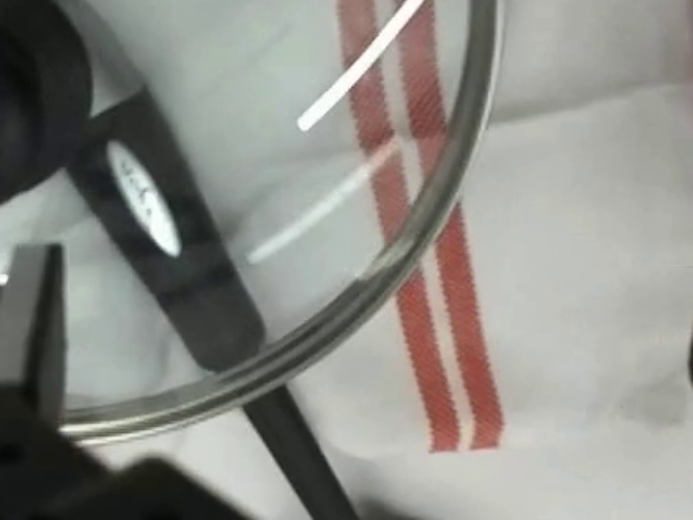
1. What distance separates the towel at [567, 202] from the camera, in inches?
13.3 inches.
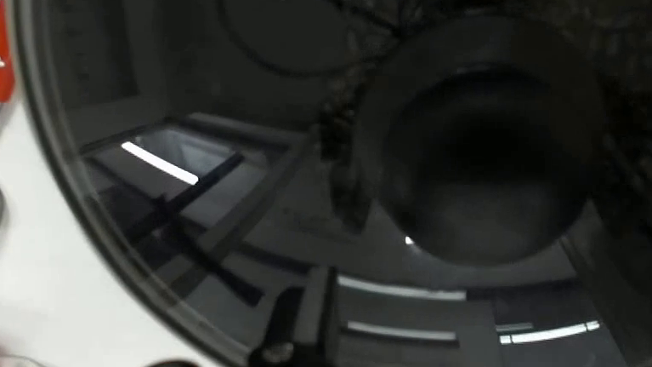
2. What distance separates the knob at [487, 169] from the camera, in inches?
5.0 inches.
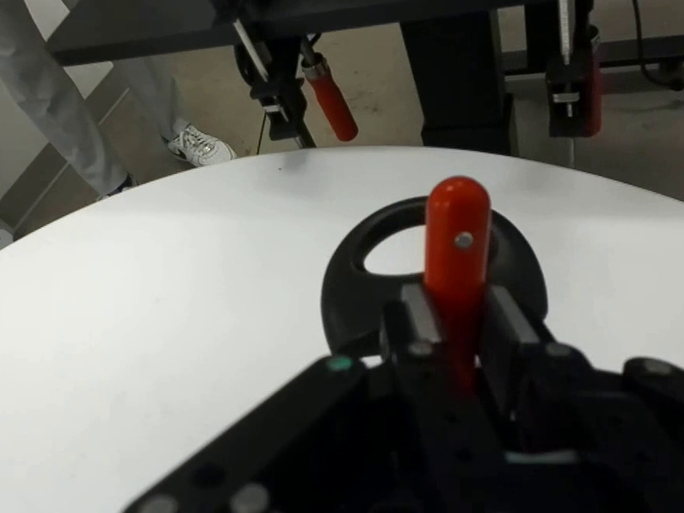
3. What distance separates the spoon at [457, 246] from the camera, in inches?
6.0 inches.
